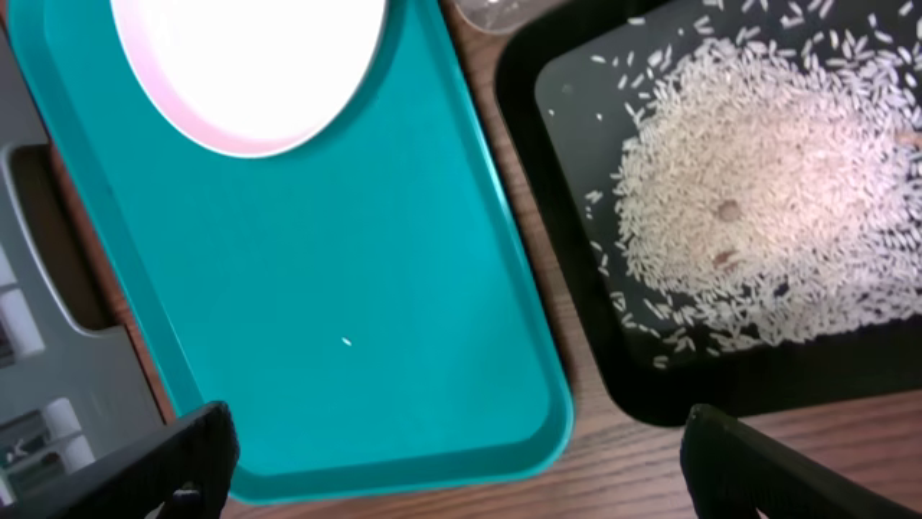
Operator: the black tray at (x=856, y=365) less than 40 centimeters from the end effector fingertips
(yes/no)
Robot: Yes
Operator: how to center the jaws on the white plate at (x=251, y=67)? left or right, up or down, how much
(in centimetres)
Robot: Left by 12.4 centimeters / up by 5.9 centimeters
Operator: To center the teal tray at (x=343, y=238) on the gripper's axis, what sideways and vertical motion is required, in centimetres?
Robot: Left by 7.1 centimeters / down by 3.8 centimeters
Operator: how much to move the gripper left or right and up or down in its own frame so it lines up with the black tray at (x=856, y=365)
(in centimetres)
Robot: Right by 17.0 centimeters / down by 5.3 centimeters
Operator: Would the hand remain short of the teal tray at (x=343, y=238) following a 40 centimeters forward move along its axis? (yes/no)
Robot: No
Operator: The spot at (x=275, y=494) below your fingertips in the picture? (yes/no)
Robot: Yes
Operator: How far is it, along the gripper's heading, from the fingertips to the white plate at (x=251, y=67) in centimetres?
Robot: 22.7 centimeters
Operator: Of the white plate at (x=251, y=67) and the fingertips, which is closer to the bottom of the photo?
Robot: The fingertips
